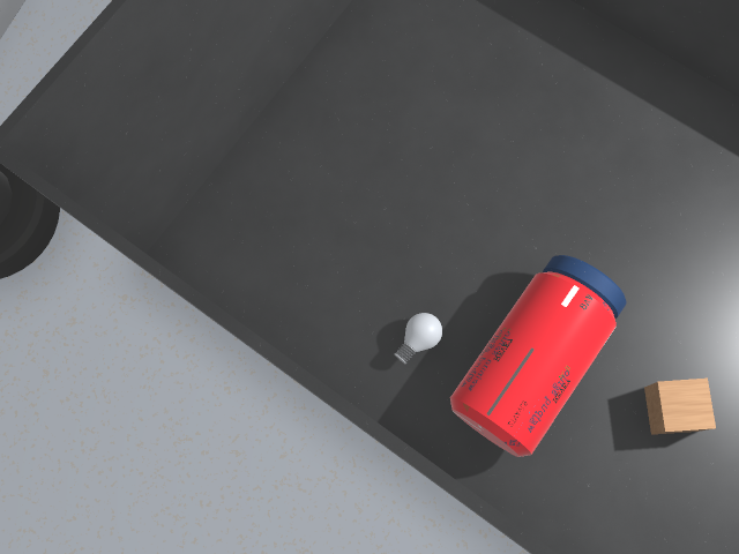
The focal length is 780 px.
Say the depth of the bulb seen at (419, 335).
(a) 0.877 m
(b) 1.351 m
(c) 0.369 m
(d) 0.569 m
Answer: (d)
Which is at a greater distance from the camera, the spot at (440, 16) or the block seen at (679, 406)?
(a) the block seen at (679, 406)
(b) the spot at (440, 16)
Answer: (b)
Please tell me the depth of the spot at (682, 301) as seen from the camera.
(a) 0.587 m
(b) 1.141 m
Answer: (a)
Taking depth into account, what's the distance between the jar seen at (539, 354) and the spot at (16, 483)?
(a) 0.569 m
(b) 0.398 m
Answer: (b)
